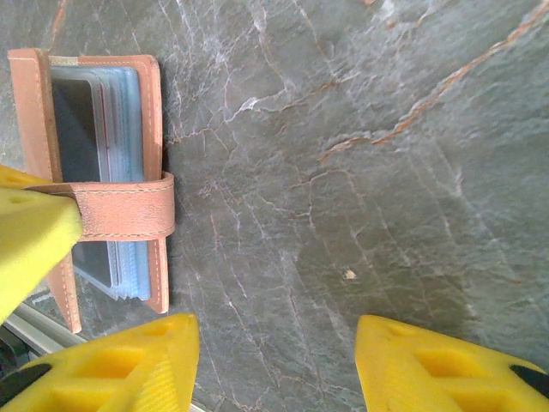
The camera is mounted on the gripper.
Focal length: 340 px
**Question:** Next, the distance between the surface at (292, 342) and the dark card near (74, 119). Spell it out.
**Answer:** ten centimetres

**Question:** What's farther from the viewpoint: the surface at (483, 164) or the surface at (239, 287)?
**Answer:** the surface at (239, 287)

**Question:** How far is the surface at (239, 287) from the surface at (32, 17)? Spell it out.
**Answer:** seventeen centimetres

